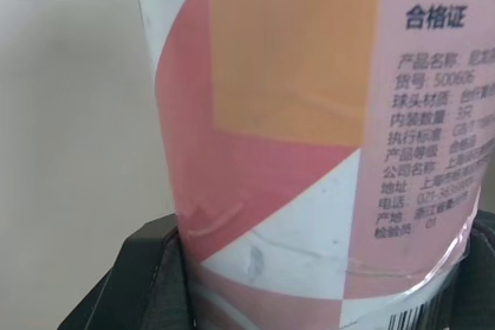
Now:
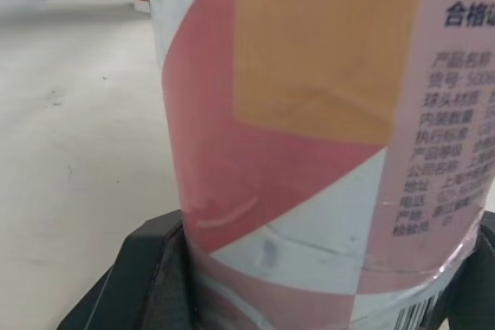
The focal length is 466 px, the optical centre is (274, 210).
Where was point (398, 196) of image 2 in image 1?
moved
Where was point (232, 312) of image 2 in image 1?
on the gripper
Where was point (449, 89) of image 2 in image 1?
moved
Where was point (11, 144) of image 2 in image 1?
out of view
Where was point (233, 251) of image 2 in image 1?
moved
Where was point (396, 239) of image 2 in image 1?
moved
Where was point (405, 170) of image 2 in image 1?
moved
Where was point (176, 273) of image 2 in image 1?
on the gripper
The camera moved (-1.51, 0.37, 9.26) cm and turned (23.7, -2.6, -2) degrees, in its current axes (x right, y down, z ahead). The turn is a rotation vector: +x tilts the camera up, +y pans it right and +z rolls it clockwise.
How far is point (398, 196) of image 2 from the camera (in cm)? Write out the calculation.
Match in image 1: it moved, so can't triangulate
Estimated depth ≈ 5.9 cm
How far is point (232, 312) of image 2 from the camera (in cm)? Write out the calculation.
Match in image 1: it moves with the camera, so can't triangulate
Estimated depth ≈ 7.5 cm
